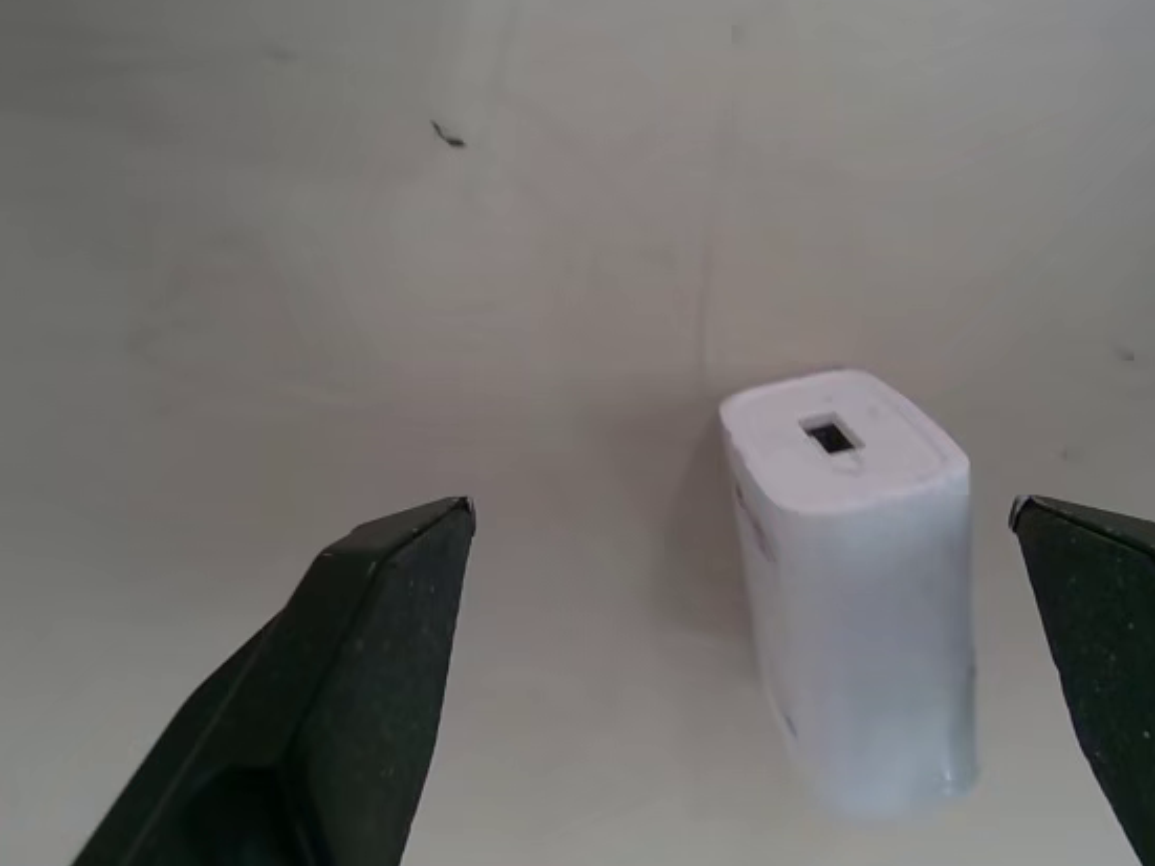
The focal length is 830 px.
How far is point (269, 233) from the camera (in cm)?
9.5
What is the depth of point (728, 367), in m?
0.11
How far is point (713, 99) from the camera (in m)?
0.10
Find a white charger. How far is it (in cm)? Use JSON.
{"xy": [852, 590], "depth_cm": 9.1}
